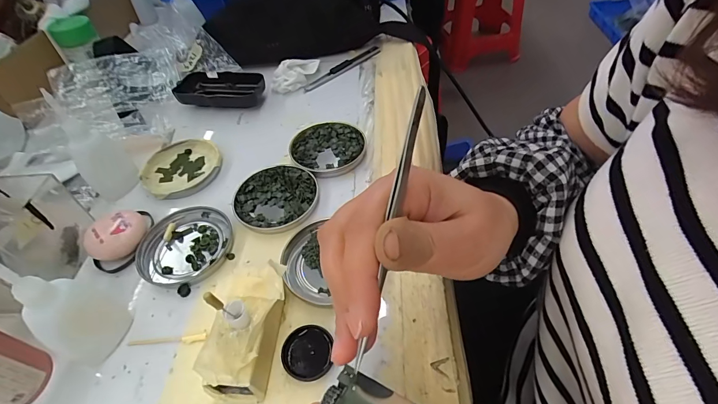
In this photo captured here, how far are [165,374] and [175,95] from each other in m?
0.332

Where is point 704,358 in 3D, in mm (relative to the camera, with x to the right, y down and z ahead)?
(137, 62, 145)

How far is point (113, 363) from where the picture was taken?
26.1cm

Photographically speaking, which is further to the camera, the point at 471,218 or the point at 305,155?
the point at 305,155

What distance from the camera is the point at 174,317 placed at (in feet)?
0.918

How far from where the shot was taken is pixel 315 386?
0.238 meters

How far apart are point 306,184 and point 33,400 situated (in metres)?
0.249

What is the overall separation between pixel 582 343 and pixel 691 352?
58 millimetres

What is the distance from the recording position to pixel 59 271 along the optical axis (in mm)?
307

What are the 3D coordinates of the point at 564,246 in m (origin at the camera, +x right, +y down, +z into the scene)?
(0.125, 0.027, 0.222)

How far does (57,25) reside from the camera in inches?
18.64

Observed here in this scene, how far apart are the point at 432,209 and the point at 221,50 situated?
0.443 metres

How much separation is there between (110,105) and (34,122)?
109mm

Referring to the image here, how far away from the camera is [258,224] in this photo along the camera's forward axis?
33.0 centimetres

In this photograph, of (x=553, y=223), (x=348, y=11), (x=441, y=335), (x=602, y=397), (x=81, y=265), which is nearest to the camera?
(x=602, y=397)

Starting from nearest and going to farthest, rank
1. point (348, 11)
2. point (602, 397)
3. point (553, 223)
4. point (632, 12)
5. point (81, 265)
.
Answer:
point (602, 397) → point (553, 223) → point (81, 265) → point (348, 11) → point (632, 12)

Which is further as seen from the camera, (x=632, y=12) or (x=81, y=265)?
(x=632, y=12)

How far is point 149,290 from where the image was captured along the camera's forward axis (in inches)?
11.56

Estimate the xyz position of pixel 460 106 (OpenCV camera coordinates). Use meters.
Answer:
(0.525, -0.492, 1.883)

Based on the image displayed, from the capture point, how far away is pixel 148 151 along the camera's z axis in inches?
16.87

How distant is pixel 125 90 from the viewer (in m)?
0.456

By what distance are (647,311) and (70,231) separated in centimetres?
40.3
